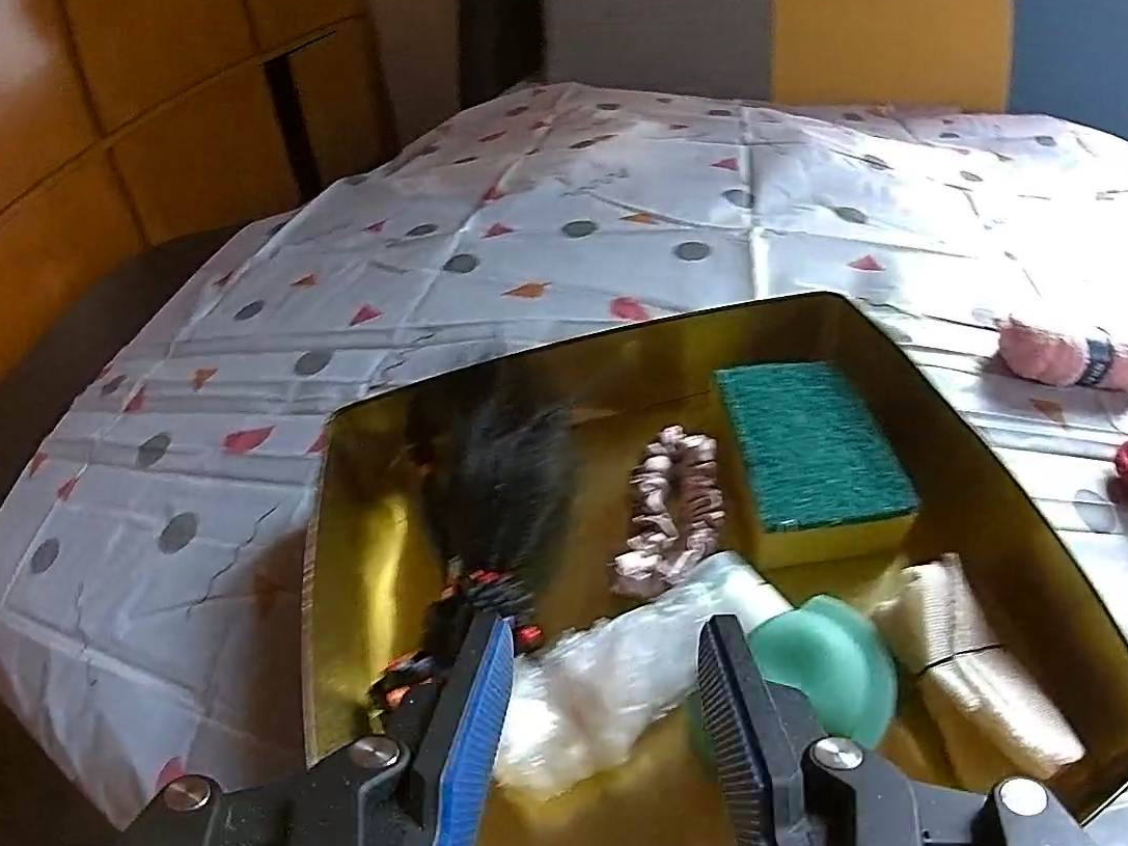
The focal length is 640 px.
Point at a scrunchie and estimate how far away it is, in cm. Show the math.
Pixel: (671, 511)
Edges: (631, 506), (722, 527)
Apparent size = √((722 - 631)² + (527 - 506)²) = 93 px
Real size ≈ 4.0 cm
Distance = focal length × real size / apparent size = 640 × 4.0 / 93 = 27.5 cm
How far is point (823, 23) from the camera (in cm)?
74.6
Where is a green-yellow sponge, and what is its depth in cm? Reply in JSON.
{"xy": [812, 452], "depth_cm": 26.4}
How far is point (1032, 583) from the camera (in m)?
0.212
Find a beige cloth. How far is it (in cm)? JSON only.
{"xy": [981, 671], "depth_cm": 19.2}
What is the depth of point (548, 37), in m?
0.878
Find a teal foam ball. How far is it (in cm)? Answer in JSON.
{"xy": [831, 676], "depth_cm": 19.5}
